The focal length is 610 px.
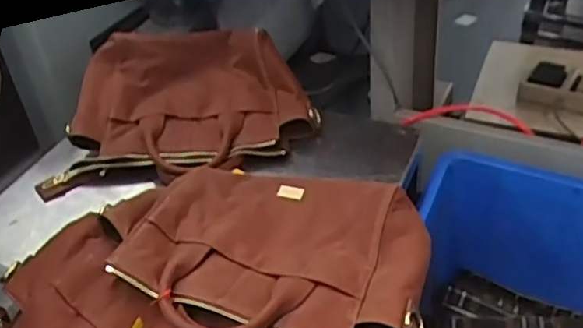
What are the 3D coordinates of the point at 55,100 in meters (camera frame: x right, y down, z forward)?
(-0.387, -0.105, 1.001)

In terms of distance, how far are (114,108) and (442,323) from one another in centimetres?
63.4

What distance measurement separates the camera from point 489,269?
0.96m

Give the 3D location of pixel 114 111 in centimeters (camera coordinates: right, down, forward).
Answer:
(-22.4, -6.6, 77.7)

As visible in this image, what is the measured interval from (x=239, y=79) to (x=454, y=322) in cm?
54.5

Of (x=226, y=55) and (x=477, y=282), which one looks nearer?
(x=226, y=55)

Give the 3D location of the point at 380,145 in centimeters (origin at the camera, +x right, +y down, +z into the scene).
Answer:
(11.7, -2.5, 81.3)

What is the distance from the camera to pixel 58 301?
0.55 m

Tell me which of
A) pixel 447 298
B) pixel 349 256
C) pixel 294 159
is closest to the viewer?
pixel 349 256

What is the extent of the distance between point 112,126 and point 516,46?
3.467ft

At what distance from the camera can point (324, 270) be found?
22.33 inches

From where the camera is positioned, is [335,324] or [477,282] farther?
[477,282]

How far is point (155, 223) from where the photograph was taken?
589 mm

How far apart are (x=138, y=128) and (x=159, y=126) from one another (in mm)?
33

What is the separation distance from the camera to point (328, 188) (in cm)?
64.9

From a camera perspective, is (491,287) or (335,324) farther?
(491,287)

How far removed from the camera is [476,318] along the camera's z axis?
1.03 m

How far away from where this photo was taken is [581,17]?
1.69 metres

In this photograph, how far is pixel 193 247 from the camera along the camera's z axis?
1.898ft

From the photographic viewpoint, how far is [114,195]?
0.73 m

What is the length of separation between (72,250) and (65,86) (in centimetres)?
46.6

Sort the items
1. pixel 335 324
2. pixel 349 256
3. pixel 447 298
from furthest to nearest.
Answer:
pixel 447 298, pixel 349 256, pixel 335 324

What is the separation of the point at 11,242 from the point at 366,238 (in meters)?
0.39
